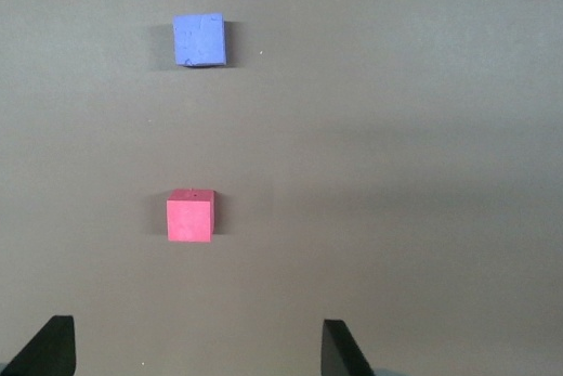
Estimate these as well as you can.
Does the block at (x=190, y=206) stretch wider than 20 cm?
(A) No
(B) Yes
(A)
